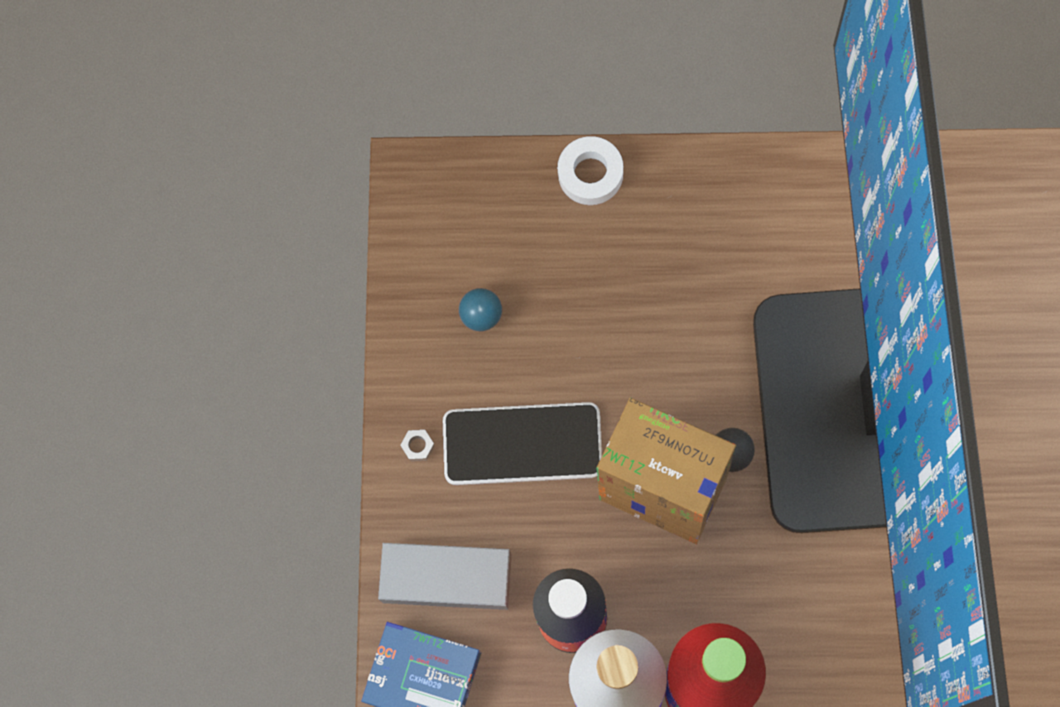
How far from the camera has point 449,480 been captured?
5.552 feet

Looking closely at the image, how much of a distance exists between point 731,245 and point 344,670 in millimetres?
1017

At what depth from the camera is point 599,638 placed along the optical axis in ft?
4.798

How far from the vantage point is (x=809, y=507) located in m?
1.667

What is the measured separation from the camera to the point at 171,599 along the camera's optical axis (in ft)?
8.311

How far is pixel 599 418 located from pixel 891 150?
43.6cm

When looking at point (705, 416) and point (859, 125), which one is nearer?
point (859, 125)

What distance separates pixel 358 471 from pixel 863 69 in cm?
125.4

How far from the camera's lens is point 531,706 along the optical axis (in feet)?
5.404

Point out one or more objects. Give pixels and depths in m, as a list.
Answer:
- ball [480,310]: 1.697 m
- box [663,470]: 1.532 m

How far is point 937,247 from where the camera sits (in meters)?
1.222

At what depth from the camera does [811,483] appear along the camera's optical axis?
1673mm

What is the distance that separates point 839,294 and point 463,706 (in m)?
0.502

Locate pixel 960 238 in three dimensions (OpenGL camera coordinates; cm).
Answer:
(39.6, 10.6, -173.1)

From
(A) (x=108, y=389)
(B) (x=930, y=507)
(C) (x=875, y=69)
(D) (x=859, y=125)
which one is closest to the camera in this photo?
(B) (x=930, y=507)

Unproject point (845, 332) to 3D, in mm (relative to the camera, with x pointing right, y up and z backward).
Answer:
(287, 19, -1705)

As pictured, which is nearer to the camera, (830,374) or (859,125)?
(859,125)

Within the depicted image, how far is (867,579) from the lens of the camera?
5.444 feet
